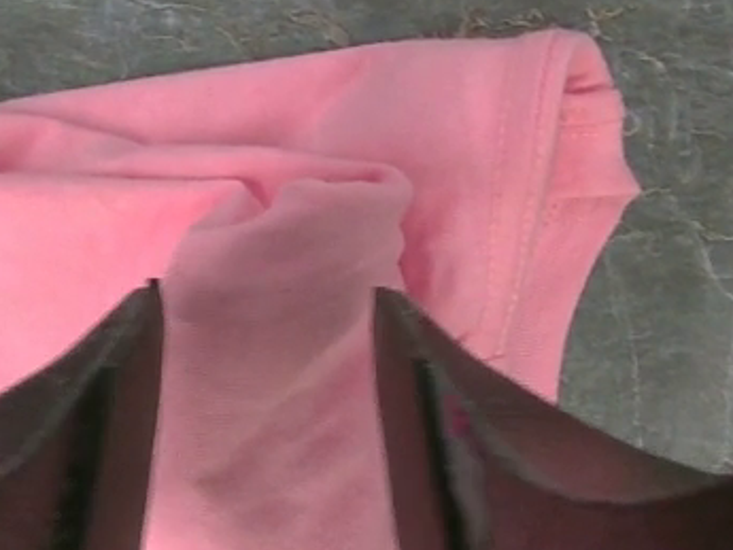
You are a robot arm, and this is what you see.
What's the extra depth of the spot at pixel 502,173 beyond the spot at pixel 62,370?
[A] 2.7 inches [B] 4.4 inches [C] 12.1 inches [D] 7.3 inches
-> A
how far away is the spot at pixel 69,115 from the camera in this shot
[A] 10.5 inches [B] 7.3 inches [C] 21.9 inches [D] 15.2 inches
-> B
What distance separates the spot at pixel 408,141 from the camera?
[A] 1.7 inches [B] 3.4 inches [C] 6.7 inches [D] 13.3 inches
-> C
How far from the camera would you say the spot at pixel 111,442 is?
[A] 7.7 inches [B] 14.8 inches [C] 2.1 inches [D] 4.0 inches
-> D
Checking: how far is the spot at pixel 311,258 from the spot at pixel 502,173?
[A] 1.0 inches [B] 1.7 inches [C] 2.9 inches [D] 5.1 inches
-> B
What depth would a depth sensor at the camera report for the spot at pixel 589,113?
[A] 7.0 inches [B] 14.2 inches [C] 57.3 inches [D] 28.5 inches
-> A
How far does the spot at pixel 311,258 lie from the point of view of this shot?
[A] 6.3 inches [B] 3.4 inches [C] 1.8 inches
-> A
